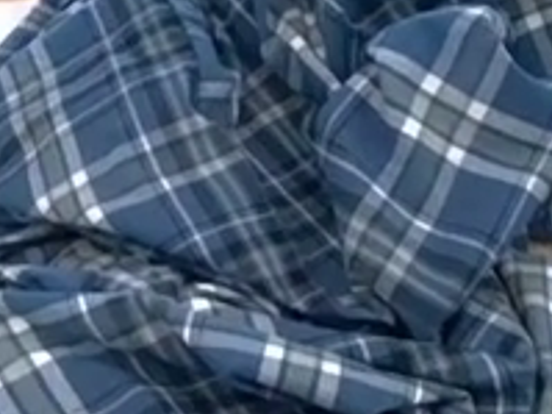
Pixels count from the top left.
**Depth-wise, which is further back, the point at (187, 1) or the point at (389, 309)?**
The point at (187, 1).

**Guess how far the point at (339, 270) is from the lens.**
308 mm.

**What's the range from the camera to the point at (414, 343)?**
278 mm.

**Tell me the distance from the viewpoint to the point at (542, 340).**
298 mm.

